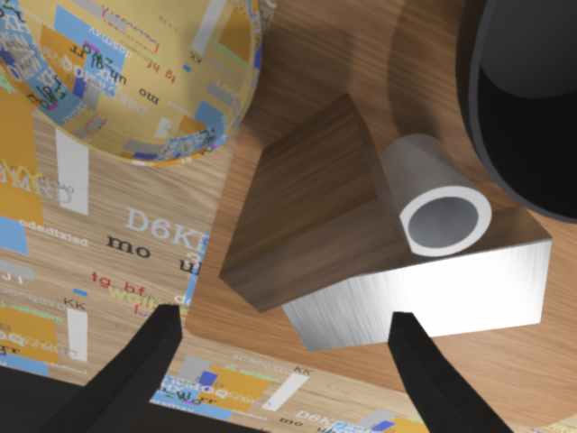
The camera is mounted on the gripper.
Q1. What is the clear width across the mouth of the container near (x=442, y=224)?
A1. 0.025 m

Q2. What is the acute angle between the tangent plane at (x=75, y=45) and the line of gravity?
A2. 90 deg

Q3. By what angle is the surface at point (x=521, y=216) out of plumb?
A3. 0 deg

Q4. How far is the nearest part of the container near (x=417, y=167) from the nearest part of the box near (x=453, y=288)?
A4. 0.025 m

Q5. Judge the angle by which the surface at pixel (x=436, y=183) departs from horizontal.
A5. 89 deg

